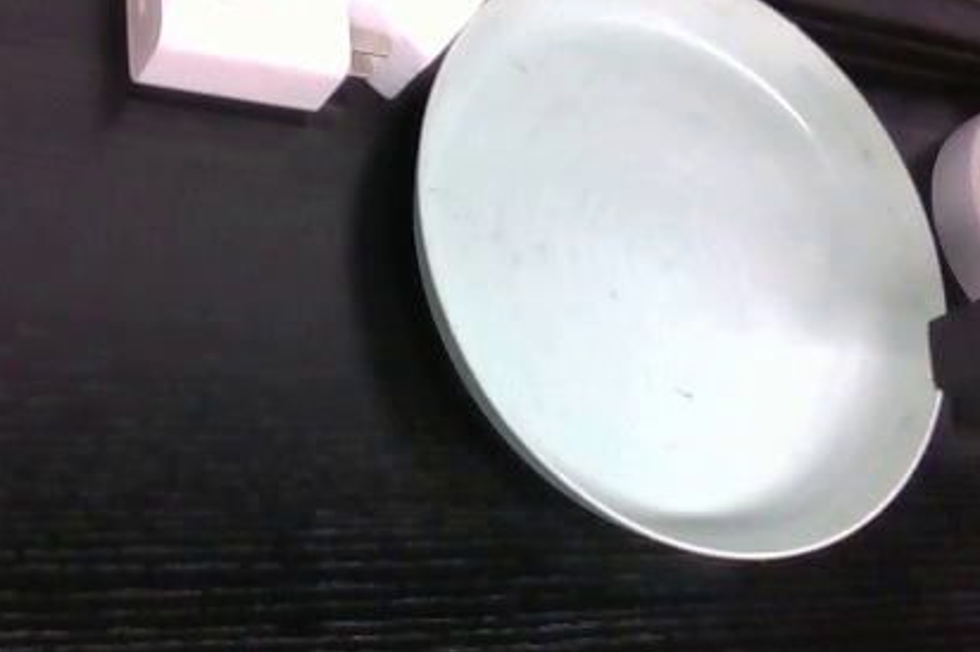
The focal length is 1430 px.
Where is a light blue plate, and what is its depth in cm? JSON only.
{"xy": [679, 248], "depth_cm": 45.4}
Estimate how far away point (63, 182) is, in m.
0.373
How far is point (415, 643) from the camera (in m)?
0.375
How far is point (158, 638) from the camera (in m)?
0.346
